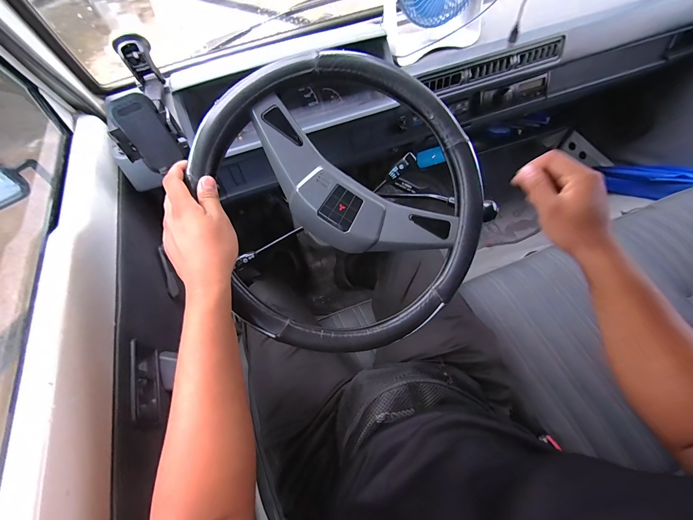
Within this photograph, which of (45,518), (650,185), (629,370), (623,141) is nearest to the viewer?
(45,518)

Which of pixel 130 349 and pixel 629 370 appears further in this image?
pixel 130 349

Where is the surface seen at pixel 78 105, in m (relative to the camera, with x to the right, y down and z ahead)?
(-0.449, -0.258, 0.491)

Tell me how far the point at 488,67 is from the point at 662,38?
53.4cm

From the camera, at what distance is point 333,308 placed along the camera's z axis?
105.0 cm

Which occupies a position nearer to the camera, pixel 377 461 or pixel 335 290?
pixel 377 461

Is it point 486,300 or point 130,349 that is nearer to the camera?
point 130,349

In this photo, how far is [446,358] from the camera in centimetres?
49.0

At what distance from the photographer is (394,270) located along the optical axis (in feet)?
1.976

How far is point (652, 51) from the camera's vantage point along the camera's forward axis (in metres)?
0.738

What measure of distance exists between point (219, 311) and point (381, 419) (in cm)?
25.5

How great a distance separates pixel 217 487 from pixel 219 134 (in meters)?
0.380

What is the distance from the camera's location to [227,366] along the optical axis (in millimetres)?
305

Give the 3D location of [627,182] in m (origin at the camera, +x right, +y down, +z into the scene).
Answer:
(0.911, -0.252, 0.947)

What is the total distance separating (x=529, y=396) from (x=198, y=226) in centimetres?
62.7

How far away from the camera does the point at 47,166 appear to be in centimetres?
45.8

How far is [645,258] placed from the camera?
69.3cm

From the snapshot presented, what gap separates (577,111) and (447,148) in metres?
1.061

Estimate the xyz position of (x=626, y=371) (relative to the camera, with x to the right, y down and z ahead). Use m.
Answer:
(0.317, 0.126, 0.331)

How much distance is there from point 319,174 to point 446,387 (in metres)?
0.347

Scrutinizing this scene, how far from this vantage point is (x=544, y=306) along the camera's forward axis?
1.974 feet

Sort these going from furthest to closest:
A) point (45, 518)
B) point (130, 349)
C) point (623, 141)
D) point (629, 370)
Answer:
point (623, 141) > point (130, 349) > point (629, 370) > point (45, 518)

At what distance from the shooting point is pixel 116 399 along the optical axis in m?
0.346
